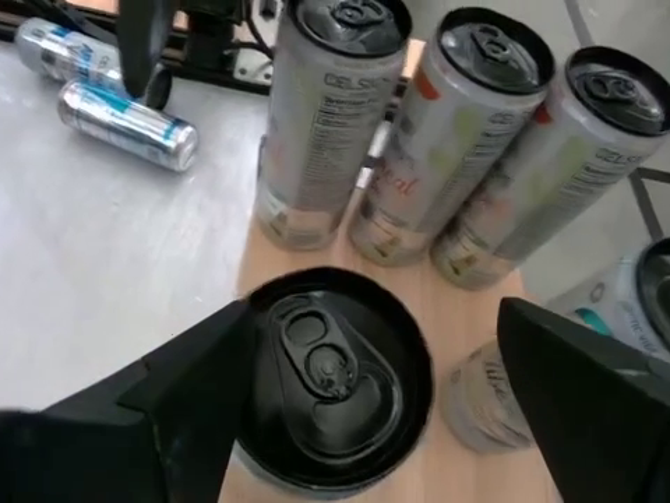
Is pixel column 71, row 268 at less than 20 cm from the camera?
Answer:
nope
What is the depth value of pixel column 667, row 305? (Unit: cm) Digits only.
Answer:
14.5
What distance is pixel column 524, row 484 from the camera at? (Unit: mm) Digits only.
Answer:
261
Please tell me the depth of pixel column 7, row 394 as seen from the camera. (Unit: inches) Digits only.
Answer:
14.0
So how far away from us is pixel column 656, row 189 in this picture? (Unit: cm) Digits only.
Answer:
191.2
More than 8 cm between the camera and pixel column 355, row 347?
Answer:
yep
